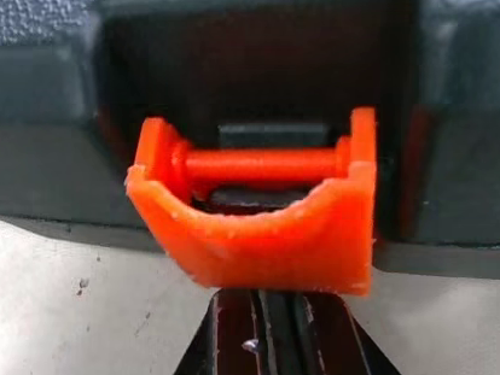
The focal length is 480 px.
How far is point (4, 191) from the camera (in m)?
0.072
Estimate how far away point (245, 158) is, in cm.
6.0
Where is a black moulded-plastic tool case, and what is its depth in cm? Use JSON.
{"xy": [4, 75], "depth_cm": 5.5}
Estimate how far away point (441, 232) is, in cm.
6.2
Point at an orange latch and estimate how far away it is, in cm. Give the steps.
Pixel: (310, 245)
Edge pixels: (132, 201), (373, 201)
Span in pixels = 373 - 132 = 241 px
Real span ≈ 2.7 cm
Depth = focal length * real span / span in pixels = 480 * 2.7 / 241 = 5.4 cm
